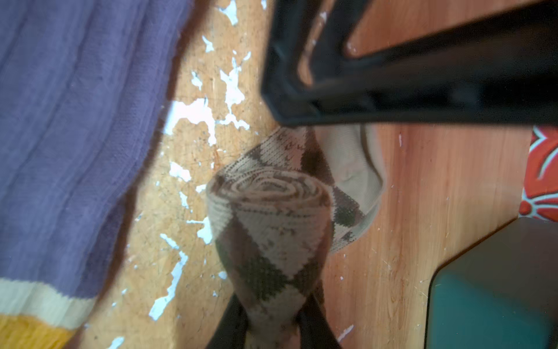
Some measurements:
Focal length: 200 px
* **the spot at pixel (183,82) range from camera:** 3.5 inches.
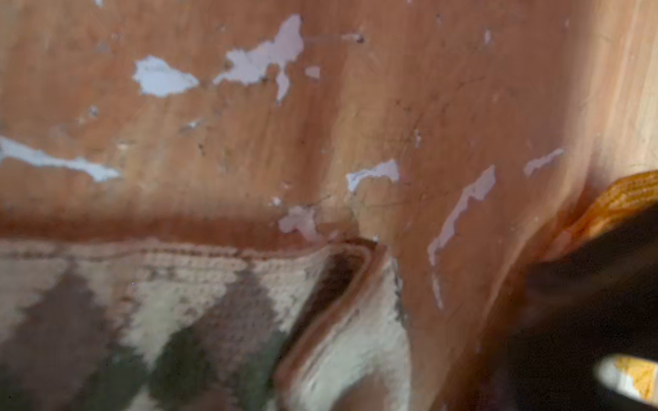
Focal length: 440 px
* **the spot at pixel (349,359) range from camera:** 3.5 inches.
